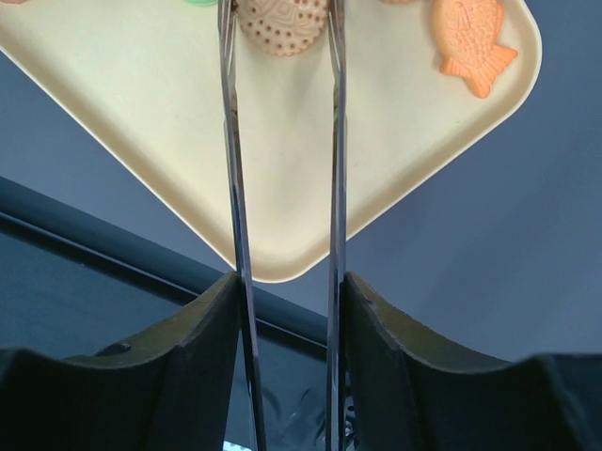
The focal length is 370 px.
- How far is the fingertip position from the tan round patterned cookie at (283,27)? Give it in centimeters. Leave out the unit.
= 13.1
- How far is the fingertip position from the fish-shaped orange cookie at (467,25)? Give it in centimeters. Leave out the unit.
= 15.5
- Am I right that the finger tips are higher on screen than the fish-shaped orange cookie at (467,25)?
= no
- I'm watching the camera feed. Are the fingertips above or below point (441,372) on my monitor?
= above
